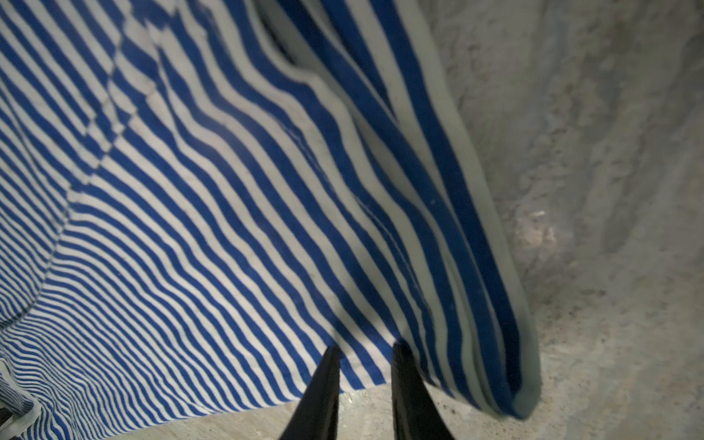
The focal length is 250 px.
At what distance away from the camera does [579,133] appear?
5.2 cm

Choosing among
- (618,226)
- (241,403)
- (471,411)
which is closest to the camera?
(618,226)

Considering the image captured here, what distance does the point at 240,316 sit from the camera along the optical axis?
110 mm

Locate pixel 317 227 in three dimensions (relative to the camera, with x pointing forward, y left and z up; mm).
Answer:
(80, 10, -2)

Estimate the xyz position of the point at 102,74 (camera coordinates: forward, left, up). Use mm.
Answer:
(77, 73, 40)

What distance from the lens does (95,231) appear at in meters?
0.108

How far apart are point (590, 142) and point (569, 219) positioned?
1.8 centimetres

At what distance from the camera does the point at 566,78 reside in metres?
0.049

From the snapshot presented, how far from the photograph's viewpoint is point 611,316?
6.7 centimetres

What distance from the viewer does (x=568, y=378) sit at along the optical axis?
8.0 centimetres

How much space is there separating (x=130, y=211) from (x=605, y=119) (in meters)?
0.145

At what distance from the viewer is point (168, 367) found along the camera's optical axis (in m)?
0.146

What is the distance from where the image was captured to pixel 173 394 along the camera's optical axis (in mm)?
157

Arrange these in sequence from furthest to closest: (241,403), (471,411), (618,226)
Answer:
1. (241,403)
2. (471,411)
3. (618,226)

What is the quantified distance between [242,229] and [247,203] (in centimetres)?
1.0

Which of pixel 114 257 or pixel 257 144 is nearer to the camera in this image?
pixel 257 144

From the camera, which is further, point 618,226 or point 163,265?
point 163,265

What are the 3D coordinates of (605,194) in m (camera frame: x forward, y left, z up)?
(0.056, -0.059, 0.006)

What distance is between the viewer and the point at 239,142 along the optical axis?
0.240ft

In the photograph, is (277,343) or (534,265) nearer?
(534,265)

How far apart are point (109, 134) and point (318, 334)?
9.6 cm

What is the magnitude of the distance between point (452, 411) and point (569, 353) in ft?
0.165

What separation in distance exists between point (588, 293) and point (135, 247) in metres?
0.159
